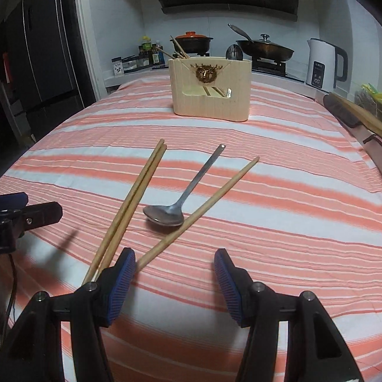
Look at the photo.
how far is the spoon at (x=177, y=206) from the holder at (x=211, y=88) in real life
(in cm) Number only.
24.9

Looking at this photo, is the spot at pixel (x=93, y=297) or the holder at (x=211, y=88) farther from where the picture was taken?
holder at (x=211, y=88)

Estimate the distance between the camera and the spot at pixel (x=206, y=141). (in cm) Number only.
27.6

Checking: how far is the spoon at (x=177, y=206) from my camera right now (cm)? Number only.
18.1

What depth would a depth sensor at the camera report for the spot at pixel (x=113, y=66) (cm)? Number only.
75.0

